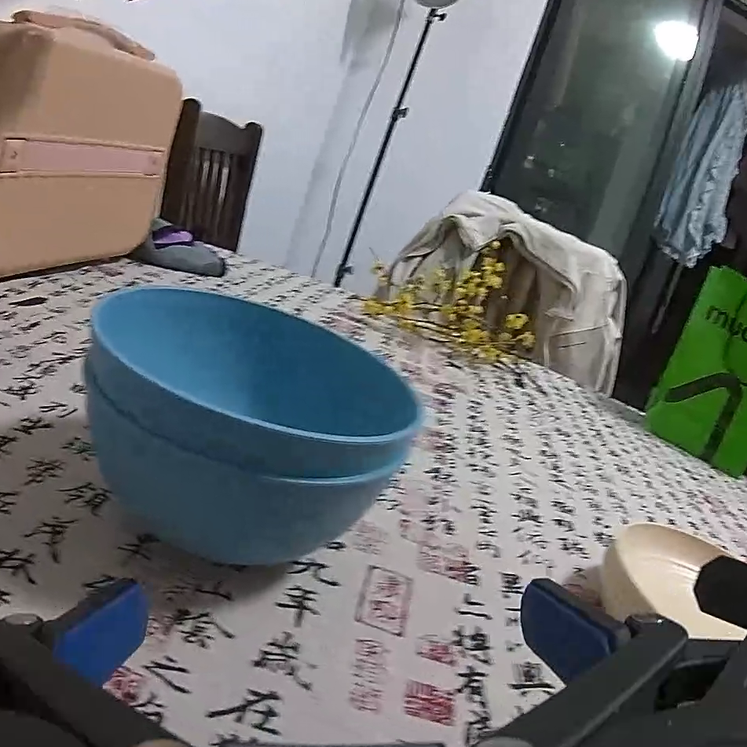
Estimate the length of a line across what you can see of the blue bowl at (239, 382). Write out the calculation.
Physical span ≈ 12.8 cm
Edge pixels: (92, 337), (413, 437)
Apparent span = √((413 - 92)² + (437 - 337)²) = 336 px
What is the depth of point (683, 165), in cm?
233.3
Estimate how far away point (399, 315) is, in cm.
75.6
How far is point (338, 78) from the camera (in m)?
1.782
